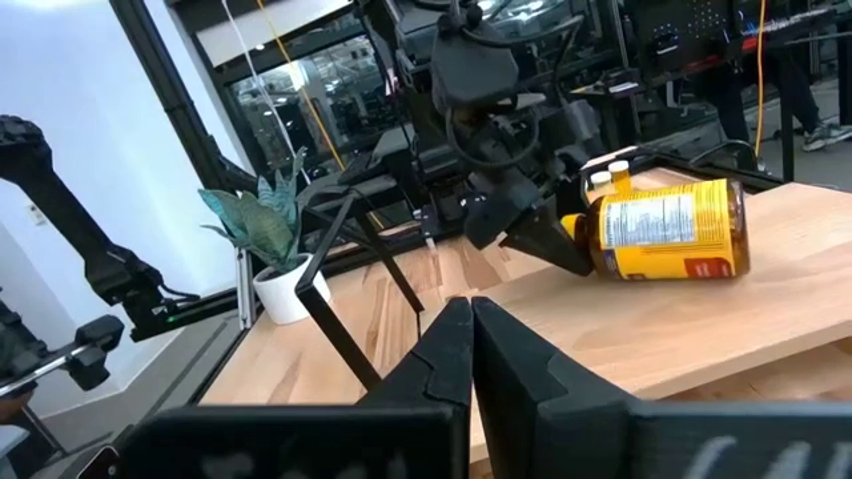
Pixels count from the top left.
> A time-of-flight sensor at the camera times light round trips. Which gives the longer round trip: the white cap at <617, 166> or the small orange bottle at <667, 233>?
The white cap.
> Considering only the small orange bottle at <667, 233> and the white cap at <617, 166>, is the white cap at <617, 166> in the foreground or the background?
The background.
